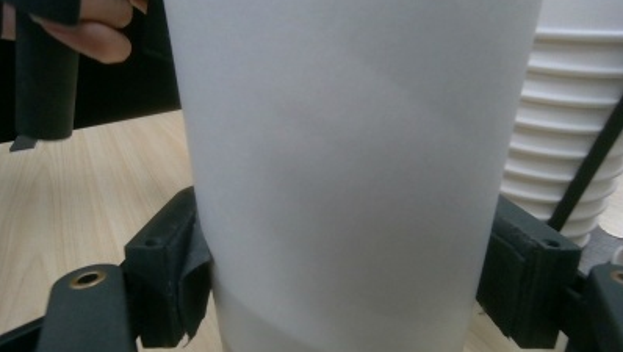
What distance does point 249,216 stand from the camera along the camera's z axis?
0.050 meters

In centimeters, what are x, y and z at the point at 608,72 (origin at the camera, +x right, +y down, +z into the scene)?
(11.2, -3.9, 13.1)

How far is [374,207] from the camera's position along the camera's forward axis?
45 mm

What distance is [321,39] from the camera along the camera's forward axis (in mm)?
38

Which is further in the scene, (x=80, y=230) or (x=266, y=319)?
(x=80, y=230)

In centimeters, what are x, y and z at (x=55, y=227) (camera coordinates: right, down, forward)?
(-17.4, 3.5, 22.5)

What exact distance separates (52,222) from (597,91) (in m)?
0.313

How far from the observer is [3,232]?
22.1 cm

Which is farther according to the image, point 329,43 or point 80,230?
point 80,230

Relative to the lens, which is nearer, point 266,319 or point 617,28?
point 266,319

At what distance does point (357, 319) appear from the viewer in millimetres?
52

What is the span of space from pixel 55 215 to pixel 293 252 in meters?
0.262

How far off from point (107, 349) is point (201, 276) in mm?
22

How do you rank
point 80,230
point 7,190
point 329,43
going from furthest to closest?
1. point 7,190
2. point 80,230
3. point 329,43

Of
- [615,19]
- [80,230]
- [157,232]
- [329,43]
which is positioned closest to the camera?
[329,43]

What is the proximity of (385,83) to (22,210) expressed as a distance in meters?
0.304

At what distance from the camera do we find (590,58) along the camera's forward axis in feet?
0.436

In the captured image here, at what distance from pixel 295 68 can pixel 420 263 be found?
33 millimetres

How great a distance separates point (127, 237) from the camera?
215mm

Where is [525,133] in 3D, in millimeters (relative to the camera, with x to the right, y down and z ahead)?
(96, -19, 155)

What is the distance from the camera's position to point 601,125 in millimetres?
141

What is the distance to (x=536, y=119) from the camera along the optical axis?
15.1cm

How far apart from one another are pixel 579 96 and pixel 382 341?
141 mm
